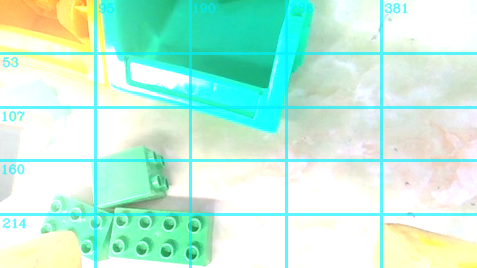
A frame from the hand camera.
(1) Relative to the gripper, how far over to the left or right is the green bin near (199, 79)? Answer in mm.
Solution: left 14 mm
